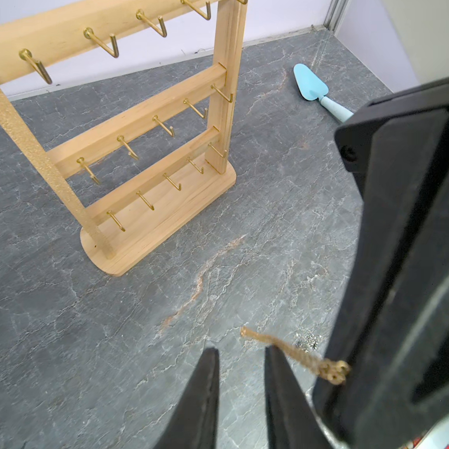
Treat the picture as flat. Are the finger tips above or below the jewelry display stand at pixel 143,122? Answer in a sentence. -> The finger tips appear below the jewelry display stand at pixel 143,122 in the picture.
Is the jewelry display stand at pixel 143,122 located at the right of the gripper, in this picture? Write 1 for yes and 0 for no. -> 0
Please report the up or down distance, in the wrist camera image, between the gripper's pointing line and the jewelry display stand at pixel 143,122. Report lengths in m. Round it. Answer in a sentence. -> In the gripper's frame, the jewelry display stand at pixel 143,122 sits relative to its pointing line, up or down, at 0.05 m up.
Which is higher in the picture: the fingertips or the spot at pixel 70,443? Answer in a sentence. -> In the picture, the fingertips appear higher than the spot at pixel 70,443.
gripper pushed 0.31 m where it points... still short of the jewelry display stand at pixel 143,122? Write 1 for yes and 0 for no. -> 0
